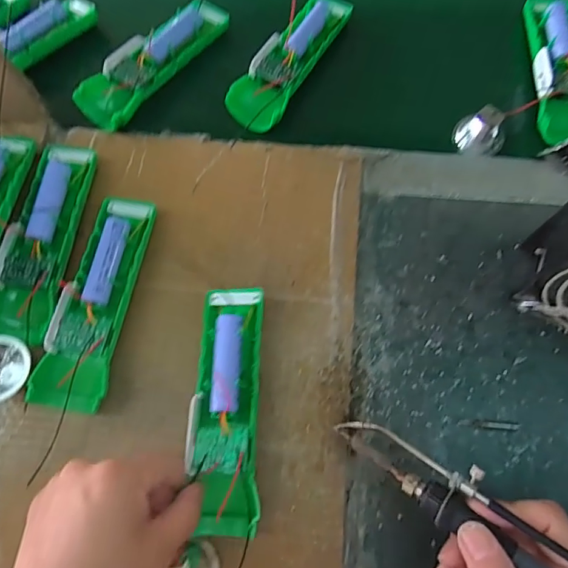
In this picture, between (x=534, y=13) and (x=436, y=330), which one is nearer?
(x=436, y=330)

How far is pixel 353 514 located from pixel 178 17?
433 mm

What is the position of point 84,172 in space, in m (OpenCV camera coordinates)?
(-0.161, -0.090, 0.367)

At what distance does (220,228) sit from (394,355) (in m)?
0.170

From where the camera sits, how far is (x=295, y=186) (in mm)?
371

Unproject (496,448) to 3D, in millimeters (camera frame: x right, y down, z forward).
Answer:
(150, 116, 309)

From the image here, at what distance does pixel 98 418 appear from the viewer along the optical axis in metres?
0.321

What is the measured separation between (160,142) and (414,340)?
26.8 centimetres

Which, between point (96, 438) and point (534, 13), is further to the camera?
point (534, 13)

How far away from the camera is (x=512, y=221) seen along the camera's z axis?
1.159ft

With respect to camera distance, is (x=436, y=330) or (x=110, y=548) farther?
(x=436, y=330)

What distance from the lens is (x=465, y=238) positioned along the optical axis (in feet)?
1.150

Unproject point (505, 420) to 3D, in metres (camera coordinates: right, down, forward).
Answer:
(0.158, 0.098, 0.312)

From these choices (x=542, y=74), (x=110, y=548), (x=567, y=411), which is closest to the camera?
(x=110, y=548)

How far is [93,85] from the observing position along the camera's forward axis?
1.291 feet

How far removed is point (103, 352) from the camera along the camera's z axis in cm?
31.5

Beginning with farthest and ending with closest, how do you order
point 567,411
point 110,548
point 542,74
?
point 542,74
point 567,411
point 110,548

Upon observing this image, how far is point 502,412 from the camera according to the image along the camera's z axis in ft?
1.032

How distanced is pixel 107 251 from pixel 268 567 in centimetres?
24.2

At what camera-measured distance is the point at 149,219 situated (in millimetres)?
352

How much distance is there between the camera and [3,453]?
0.316 meters

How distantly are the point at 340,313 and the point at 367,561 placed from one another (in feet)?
0.549

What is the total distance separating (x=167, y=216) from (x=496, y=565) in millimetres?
316
